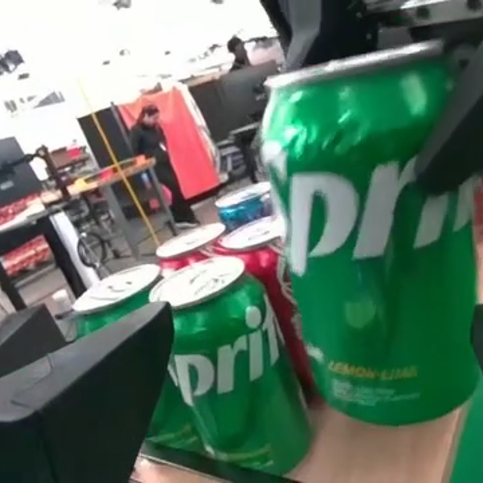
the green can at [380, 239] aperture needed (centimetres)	5.5
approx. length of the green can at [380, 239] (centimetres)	11.0
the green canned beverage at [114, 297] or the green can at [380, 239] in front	green can
